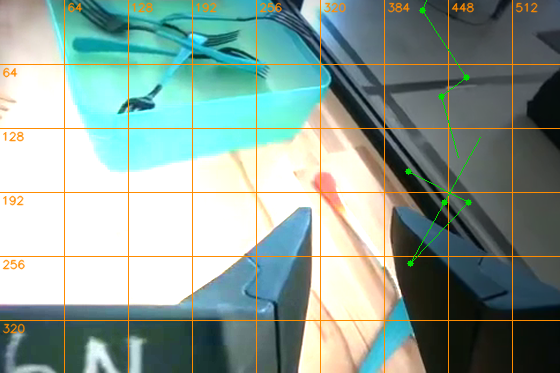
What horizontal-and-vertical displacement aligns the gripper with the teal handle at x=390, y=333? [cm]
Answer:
right: 3.4cm, then down: 14.2cm
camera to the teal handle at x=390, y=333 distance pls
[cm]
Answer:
25.3cm
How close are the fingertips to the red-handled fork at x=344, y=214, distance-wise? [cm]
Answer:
20.3cm
